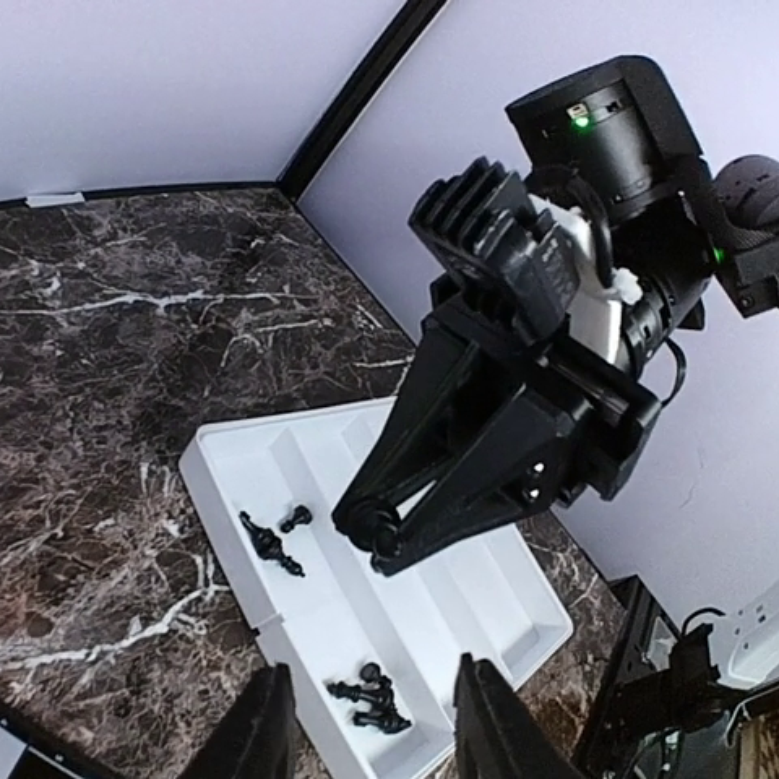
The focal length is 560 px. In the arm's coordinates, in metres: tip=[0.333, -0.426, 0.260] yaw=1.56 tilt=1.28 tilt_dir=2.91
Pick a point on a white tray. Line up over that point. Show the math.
White tray: at (479, 599)
Where the gripper would land: (106, 756)
Gap right in the image ≈ 0.287 m
Gap up in the image ≈ 0.173 m
Image right, in the arm's axes = (cos(yaw), sin(yaw)) = (cos(1.56), sin(1.56)) = (0.011, 1.000)
Image up, in the arm's axes = (-sin(yaw), cos(yaw)) = (-1.000, 0.011)
Move = gap right * image right + gap up * image up = 0.287 * (0.011, 1.000) + 0.173 * (-1.000, 0.011) = (-0.170, 0.289) m
Goal = tip + move = (0.333, -0.426) + (-0.170, 0.289) = (0.163, -0.137) m
Length of the move = sqrt((-0.170)^2 + 0.289^2) = 0.335 m
Lined up before moving (within 0.02 m)? 0.335 >= 0.02, so no
